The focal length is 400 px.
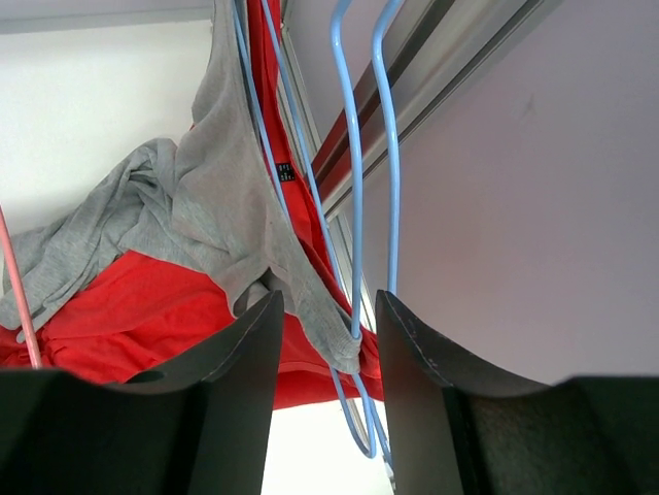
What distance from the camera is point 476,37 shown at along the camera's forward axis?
0.520ft

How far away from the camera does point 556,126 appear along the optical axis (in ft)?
0.813

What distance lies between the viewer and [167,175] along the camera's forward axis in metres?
0.457

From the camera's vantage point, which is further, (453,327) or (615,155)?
(453,327)

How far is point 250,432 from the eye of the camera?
0.088 metres

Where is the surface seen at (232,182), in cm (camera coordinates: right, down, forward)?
(-8.4, -6.0, 34.1)

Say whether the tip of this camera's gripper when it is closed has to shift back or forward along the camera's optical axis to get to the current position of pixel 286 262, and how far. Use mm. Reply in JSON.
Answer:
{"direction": "forward", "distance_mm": 59}

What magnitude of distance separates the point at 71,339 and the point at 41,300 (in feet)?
0.182

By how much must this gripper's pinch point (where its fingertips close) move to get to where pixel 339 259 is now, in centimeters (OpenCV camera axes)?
(1.3, -0.9, 39.6)

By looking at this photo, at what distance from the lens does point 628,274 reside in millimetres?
233

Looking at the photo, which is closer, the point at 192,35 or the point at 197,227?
the point at 197,227

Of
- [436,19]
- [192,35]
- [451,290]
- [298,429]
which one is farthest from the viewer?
[192,35]

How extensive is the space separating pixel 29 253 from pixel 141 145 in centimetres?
17.2

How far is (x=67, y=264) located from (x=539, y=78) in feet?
1.562

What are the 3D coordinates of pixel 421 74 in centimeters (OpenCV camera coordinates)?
(4.3, -8.4, 18.9)

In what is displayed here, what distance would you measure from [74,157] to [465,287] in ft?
1.579

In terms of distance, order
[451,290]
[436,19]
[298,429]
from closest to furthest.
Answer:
[436,19]
[451,290]
[298,429]

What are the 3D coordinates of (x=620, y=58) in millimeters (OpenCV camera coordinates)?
(150, -101, 206)

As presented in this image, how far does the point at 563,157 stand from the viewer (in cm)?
25.0

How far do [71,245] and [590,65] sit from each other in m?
0.496

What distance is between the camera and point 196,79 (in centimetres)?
55.2

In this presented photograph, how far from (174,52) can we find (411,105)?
1.555ft

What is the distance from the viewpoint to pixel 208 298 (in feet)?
1.550

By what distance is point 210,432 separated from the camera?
0.200ft

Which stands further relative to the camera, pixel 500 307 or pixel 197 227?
pixel 197 227

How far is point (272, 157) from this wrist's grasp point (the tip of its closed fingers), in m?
0.130

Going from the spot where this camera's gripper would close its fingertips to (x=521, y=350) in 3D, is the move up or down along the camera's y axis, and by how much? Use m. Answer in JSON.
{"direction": "down", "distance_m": 0.062}
